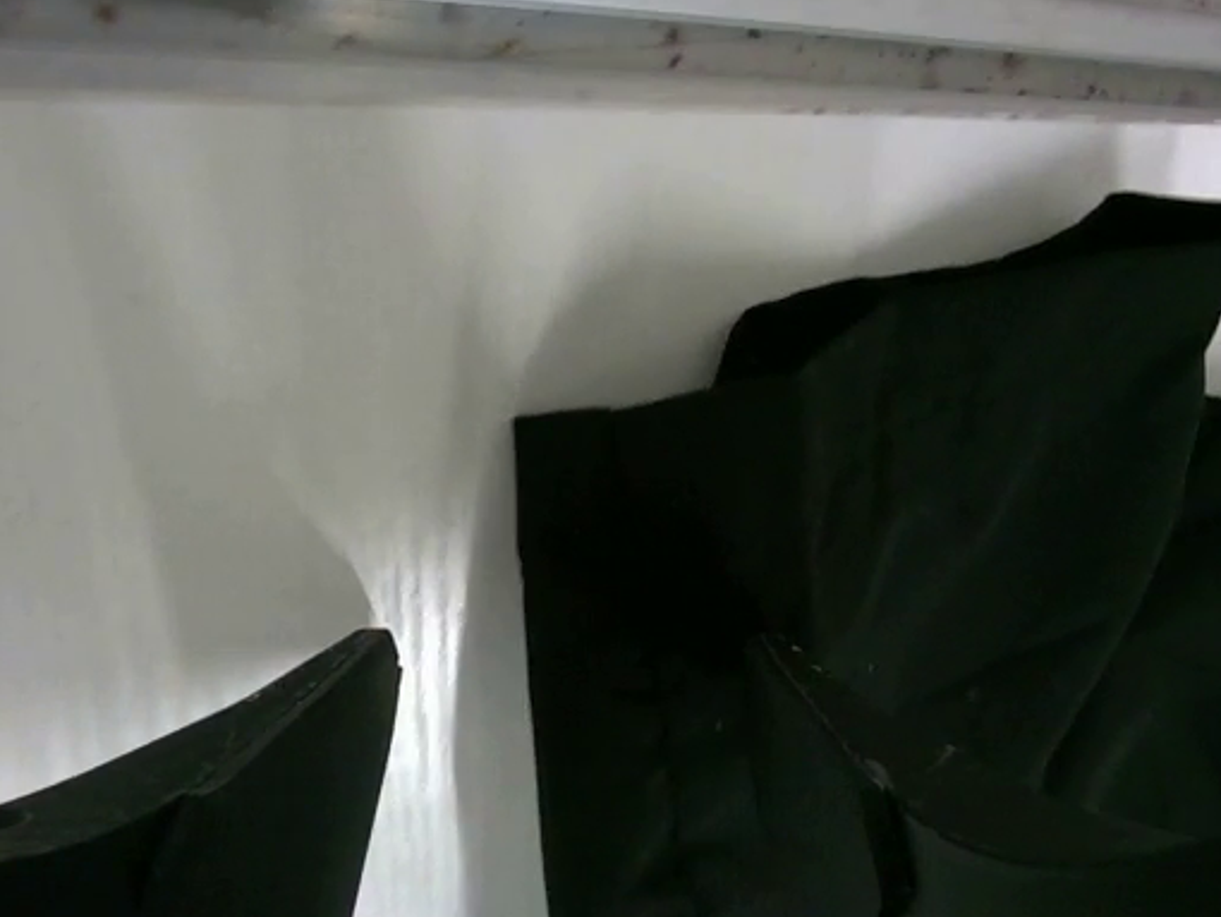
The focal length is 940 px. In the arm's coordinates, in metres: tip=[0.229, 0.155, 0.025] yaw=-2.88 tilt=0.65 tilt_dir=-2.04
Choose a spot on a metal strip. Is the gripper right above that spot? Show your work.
Metal strip: pixel (611, 34)
Spot straight below the gripper: (547, 617)
Gap right in the picture ≈ 0.029 m
Gap up in the picture ≈ 0.092 m
Picture right, in the arm's axes = (cos(yaw), sin(yaw)) = (cos(-2.88), sin(-2.88)) = (-0.966, -0.259)
Picture up, in the arm's axes = (-sin(yaw), cos(yaw)) = (0.259, -0.966)
Move = gap right · picture right + gap up · picture up = 0.029 · (-0.966, -0.259) + 0.092 · (0.259, -0.966) = (-0.004, -0.096) m
Target = tip + move = (0.229, 0.155) + (-0.004, -0.096) = (0.225, 0.059) m
Length of the move = √((-0.004)² + (-0.096)²) = 0.096 m
Lined up (within 0.02 m)? 0.096 ≥ 0.02, so no
